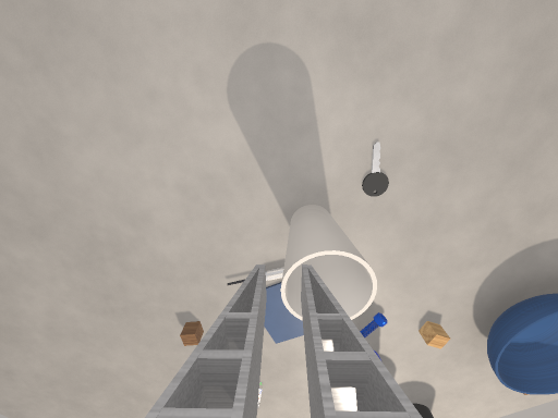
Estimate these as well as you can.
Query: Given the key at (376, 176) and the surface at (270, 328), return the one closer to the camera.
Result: key at (376, 176)
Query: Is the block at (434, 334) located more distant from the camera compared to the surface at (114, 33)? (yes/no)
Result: Yes
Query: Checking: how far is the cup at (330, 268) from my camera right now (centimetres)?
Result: 21.1
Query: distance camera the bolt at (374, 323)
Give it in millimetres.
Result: 296
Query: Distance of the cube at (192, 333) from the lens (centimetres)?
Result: 29.6
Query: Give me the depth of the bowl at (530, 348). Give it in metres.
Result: 0.311
